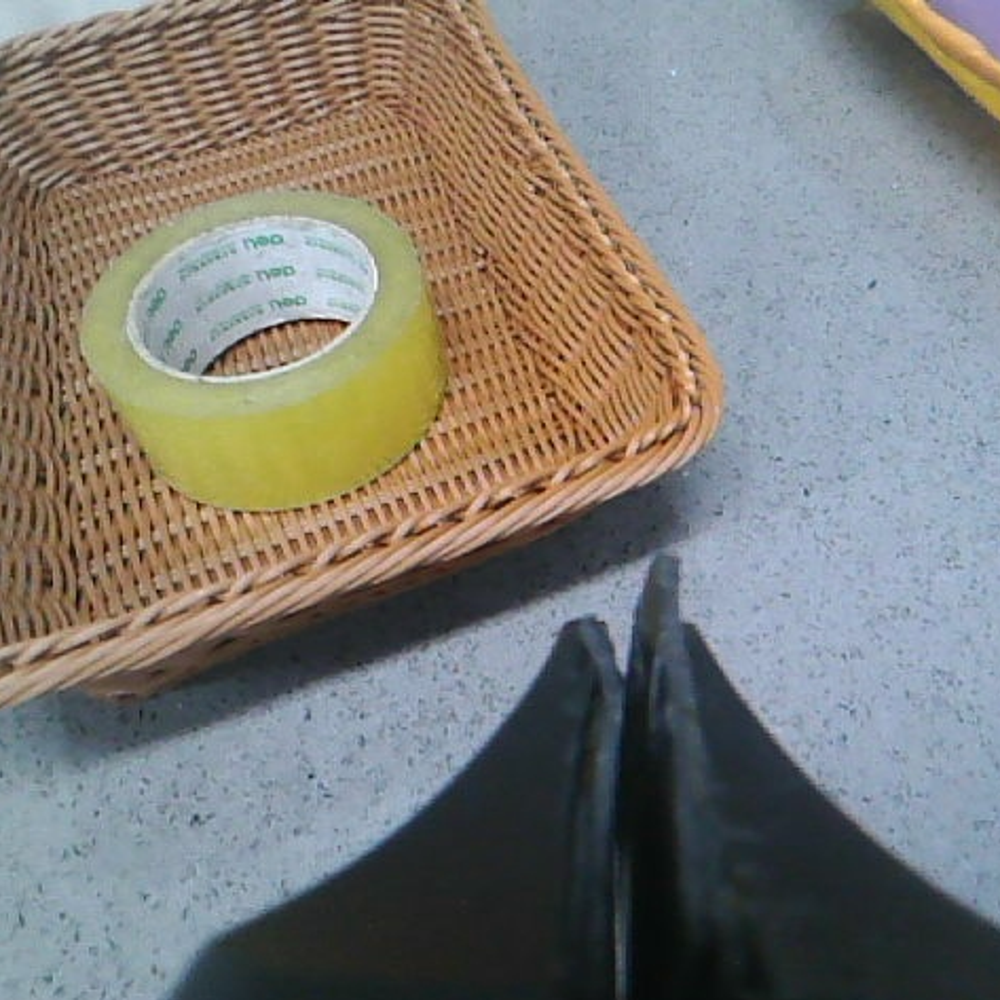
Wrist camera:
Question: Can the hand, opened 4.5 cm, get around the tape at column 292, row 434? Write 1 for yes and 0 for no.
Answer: 0

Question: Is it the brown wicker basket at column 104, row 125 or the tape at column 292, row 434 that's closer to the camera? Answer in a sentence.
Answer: Of the brown wicker basket at column 104, row 125 and the tape at column 292, row 434, the one in front from the camera's view is the tape.

